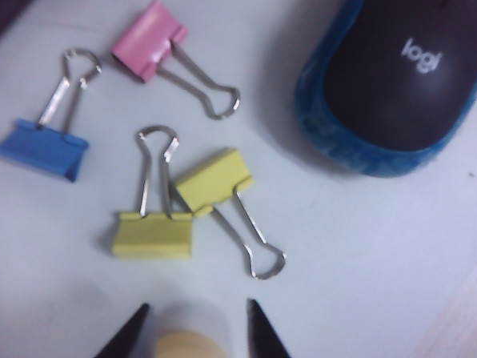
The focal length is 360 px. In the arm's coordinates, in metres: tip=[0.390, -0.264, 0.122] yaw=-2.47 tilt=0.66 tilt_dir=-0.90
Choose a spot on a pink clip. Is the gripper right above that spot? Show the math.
Pink clip: at (148, 39)
Spot straight below the gripper: (211, 286)
Error right in the picture ≈ -0.025 m
Error up in the picture ≈ 0.089 m
Picture right, in the arm's axes = (cos(yaw), sin(yaw)) = (cos(-2.47), sin(-2.47)) = (-0.783, -0.622)
Picture up, in the arm's axes = (-sin(yaw), cos(yaw)) = (0.622, -0.783)
Move = error right × picture right + error up × picture up = -0.025 × (-0.783, -0.622) + 0.089 × (0.622, -0.783) = (0.075, -0.054) m
Target = tip + move = (0.390, -0.264) + (0.075, -0.054) = (0.465, -0.318) m
Distance to move = √(0.075² + (-0.054)²) = 0.092 m
Lined up (within 0.02 m)? 0.092 ≥ 0.02, so no
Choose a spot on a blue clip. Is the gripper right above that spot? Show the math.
Blue clip: at (43, 149)
Spot straight below the gripper: (211, 286)
Error right in the picture ≈ -0.059 m
Error up in the picture ≈ 0.047 m
Picture right, in the arm's axes = (cos(yaw), sin(yaw)) = (cos(-2.47), sin(-2.47)) = (-0.783, -0.622)
Picture up, in the arm's axes = (-sin(yaw), cos(yaw)) = (0.622, -0.783)
Move = error right × picture right + error up × picture up = -0.059 × (-0.783, -0.622) + 0.047 × (0.622, -0.783) = (0.075, 0.000) m
Target = tip + move = (0.390, -0.264) + (0.075, 0.000) = (0.465, -0.264) m
Distance to move = √(0.075² + 0.000²) = 0.075 m
Lined up (within 0.02 m)? 0.075 ≥ 0.02, so no
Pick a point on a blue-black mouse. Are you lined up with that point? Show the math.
Blue-black mouse: at (398, 70)
Spot straight below the gripper: (211, 286)
Error right in the picture ≈ 0.055 m
Error up in the picture ≈ 0.070 m
Picture right, in the arm's axes = (cos(yaw), sin(yaw)) = (cos(-2.47), sin(-2.47)) = (-0.783, -0.622)
Picture up, in the arm's axes = (-sin(yaw), cos(yaw)) = (0.622, -0.783)
Move = error right × picture right + error up × picture up = 0.055 × (-0.783, -0.622) + 0.070 × (0.622, -0.783) = (0.000, -0.089) m
Target = tip + move = (0.390, -0.264) + (0.000, -0.089) = (0.390, -0.353) m
Distance to move = √(0.000² + (-0.089)²) = 0.089 m
Lined up (within 0.02 m)? 0.089 ≥ 0.02, so no
